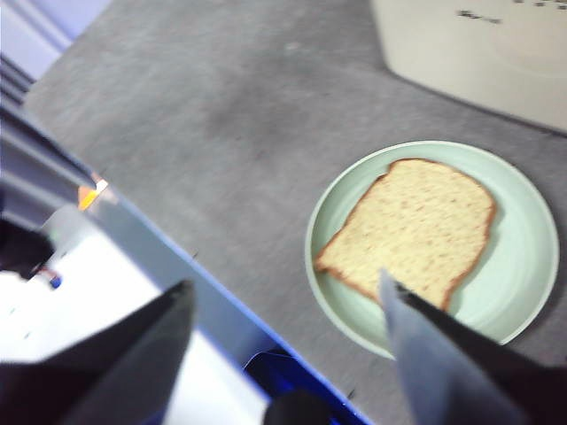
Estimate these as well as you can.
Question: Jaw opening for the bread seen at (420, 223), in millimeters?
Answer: 111 millimeters.

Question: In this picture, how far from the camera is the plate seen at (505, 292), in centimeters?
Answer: 31.8 centimeters.

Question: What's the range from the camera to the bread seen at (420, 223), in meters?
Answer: 0.345 meters.

